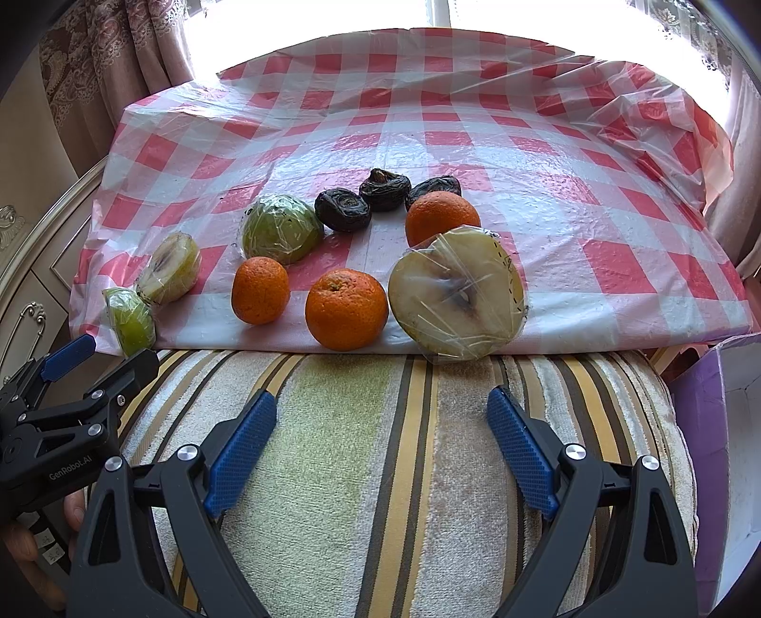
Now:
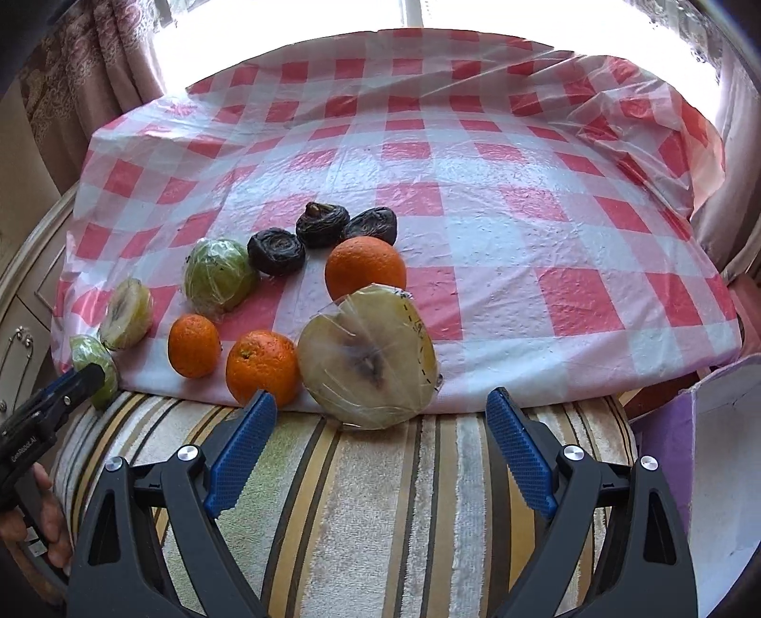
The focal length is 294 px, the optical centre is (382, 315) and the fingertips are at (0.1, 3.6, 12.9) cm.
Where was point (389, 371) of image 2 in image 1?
[483, 301]
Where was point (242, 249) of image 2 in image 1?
[308, 205]
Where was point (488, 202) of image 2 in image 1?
[530, 184]
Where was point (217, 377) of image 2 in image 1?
[283, 324]
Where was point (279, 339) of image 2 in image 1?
[367, 276]
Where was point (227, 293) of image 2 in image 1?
[294, 243]
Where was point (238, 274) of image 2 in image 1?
[306, 226]
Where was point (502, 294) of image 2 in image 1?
[555, 257]
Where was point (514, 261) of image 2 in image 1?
[560, 232]
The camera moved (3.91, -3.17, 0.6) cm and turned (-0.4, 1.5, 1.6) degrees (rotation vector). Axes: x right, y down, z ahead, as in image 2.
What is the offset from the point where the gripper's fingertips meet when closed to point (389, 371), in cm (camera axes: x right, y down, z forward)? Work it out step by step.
In image 1: (483, 301)
Lens distortion: small
Corrected for the turn = (483, 301) rotated by (0.4, -1.5, -1.6) degrees = (474, 296)
Parallax in x = 474 - 389 = 85 px
Pixels from centre = 474 - 382 = 92 px
Depth = (focal length * move right - pixels from centre * move ahead) / parallax = (294 * 3.91 - 92 * 0.6) / 85 = (1149.54 - 55.2) / 85 = 1094.34 / 85 = 12.9 cm
Right of the camera = (x - centre x) * depth / focal length = (389 - 382) * 12.9 / 294 = 0.3 cm
Down from the camera = (y - centre y) * depth / focal length = (371 - 315) * 12.9 / 294 = 2.5 cm
Offset = (right, down, depth) - fingertips = (0.3, 2.5, 12.9) - (0.1, 3.6, 12.9) = (0.2, -1.1, 0.0) cm
Between the fingers? maybe
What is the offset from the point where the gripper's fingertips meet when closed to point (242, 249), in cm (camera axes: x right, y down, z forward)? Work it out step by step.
In image 1: (308, 205)
Lens distortion: too large to triangulate
Estimated depth: about 18.9 cm
Right of the camera: about -10.0 cm
Down from the camera: about -4.7 cm
Offset = (right, down, depth) - fingertips = (-10.0, -4.7, 18.9) - (0.1, 3.6, 12.9) = (-10.1, -8.3, 6.0) cm
Between the fingers? no
